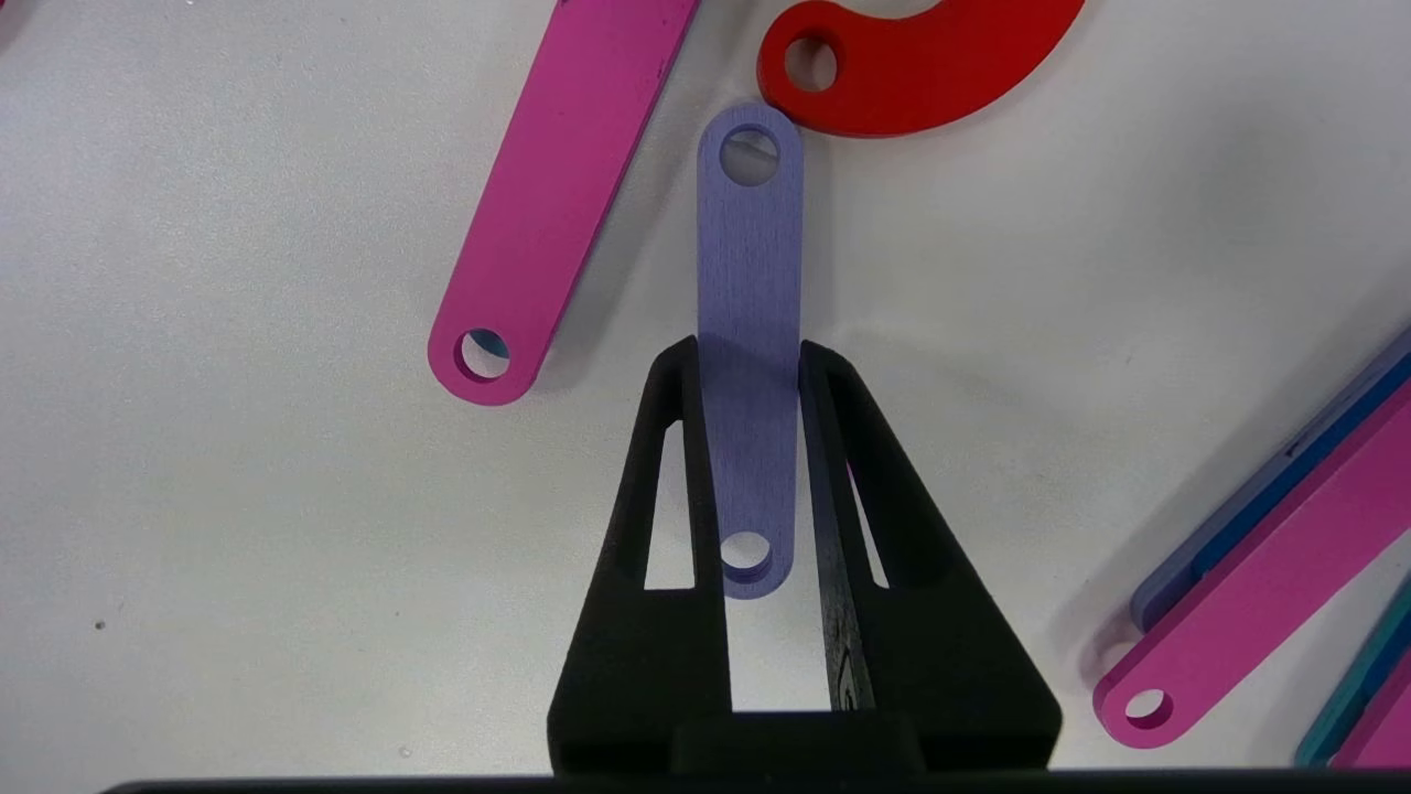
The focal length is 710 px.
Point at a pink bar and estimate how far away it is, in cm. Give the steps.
Position in the image: (610, 45)
Edges: (494, 163), (607, 210)
Size in the image = √((607 - 494)² + (210 - 163)²) = 122 px
Real size ≈ 2.0 cm
Distance = focal length · real size / size in the image = 710 · 2.0 / 122 = 11.6 cm
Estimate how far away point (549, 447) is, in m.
0.140
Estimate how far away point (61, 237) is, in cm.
12.9
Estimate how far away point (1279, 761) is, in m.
0.159
